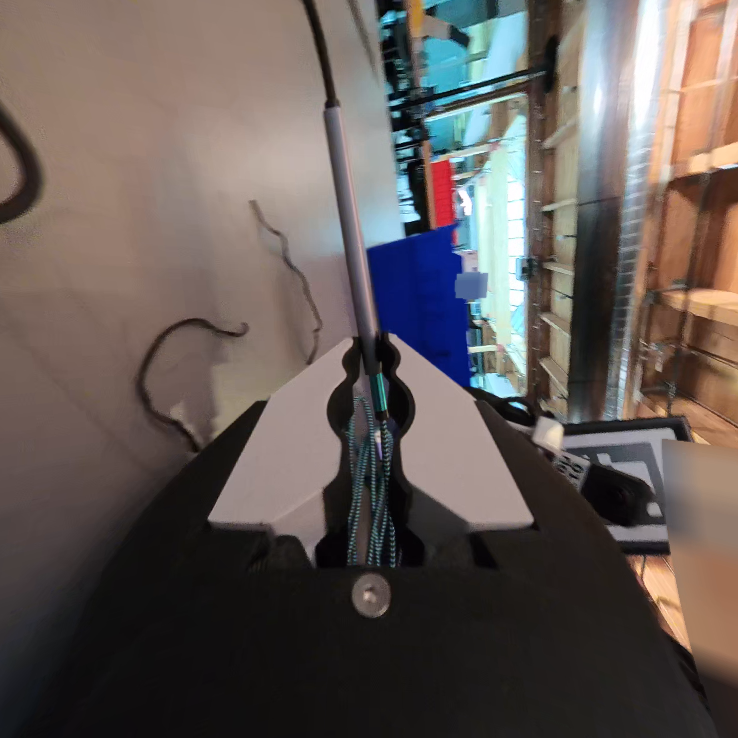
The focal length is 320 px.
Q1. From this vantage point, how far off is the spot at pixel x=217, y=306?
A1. 11.7 cm

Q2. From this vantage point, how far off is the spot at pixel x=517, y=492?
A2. 6.8 cm

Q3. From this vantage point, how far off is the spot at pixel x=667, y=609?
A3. 384.9 cm

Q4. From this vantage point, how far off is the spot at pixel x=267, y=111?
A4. 16.7 cm

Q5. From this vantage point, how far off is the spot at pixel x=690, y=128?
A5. 308.6 cm

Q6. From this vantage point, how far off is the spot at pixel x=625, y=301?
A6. 349.4 cm

